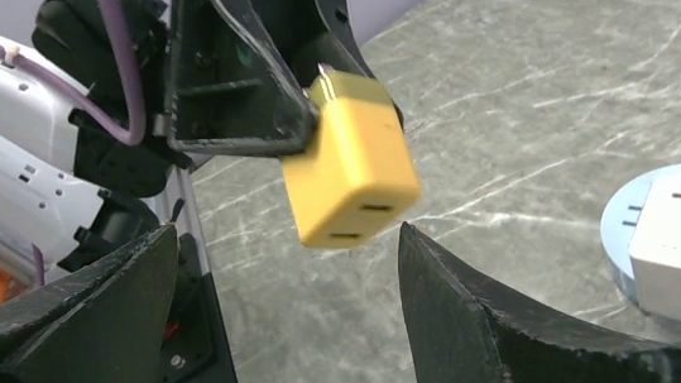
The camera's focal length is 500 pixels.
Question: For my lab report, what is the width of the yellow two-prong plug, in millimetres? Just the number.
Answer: 42

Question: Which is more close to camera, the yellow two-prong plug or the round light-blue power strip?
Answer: yellow two-prong plug

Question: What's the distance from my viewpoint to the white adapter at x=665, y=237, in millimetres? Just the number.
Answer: 243

